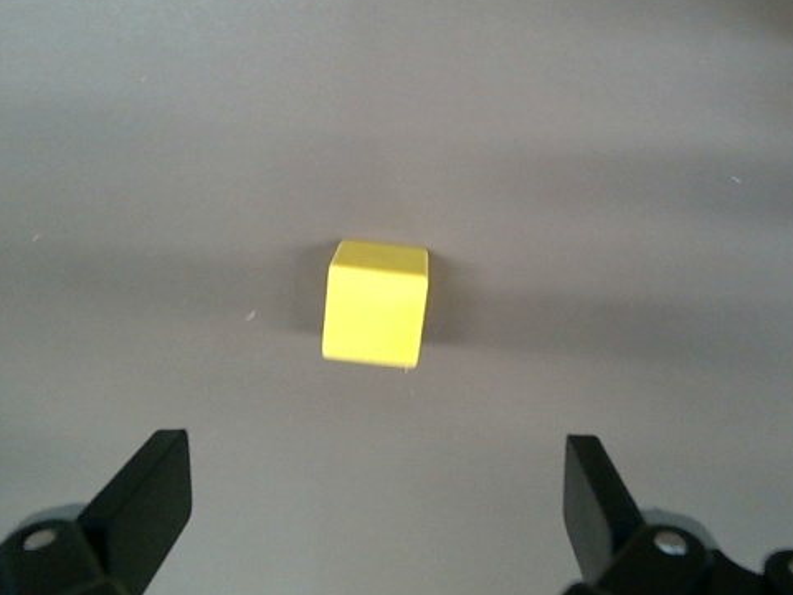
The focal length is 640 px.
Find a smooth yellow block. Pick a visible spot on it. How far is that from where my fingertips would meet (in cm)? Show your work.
Where the fingertips would meet: at (383, 450), depth ≈ 16.4 cm
Smooth yellow block: at (379, 281), depth ≈ 31.9 cm
Ahead = object depth - fingertip depth = 31.9 - 16.4 = 15.5 cm
Right of the fingertips ≈ -1.2 cm
Down from the fingertips ≈ -2.8 cm
Distance = √(ahead² + right² + down²) = √(15.5² + (-1.2)² + (-2.8)²) = 15.8 cm
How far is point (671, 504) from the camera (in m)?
0.404
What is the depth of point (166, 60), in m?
0.338
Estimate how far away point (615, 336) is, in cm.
37.6
